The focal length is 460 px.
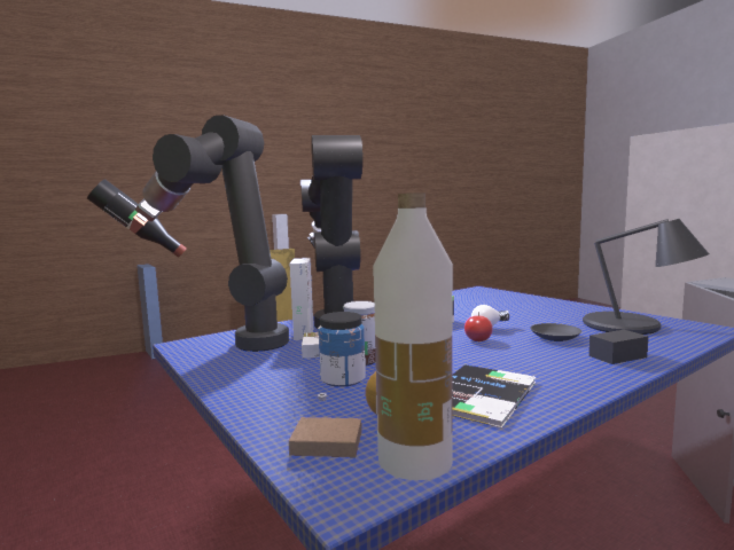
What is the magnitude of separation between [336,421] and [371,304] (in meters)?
0.31

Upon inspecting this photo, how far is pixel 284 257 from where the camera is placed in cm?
257.8

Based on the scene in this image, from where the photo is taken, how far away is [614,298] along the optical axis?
108.5cm

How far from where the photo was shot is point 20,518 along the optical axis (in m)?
1.55

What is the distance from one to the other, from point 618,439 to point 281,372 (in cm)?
174.6

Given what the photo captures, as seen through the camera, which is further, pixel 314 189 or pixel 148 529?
pixel 148 529

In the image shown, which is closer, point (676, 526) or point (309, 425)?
point (309, 425)

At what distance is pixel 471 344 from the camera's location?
0.98m

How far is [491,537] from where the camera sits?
4.590 ft

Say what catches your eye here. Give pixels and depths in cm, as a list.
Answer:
- bottle [126,212]: 103.7 cm
- block [618,346]: 83.4 cm
- box [326,437]: 55.9 cm

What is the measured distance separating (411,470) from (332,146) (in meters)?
0.69

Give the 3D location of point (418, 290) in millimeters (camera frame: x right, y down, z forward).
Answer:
(52, 16, 468)

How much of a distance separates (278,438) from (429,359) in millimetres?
252

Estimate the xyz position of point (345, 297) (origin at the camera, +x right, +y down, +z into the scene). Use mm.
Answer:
(-52, 55, 1119)

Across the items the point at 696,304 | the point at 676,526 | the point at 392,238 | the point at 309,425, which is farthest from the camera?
the point at 696,304

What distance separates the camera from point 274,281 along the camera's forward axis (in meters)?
0.98

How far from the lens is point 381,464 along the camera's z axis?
1.725 ft

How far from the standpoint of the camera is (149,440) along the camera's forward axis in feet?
6.74
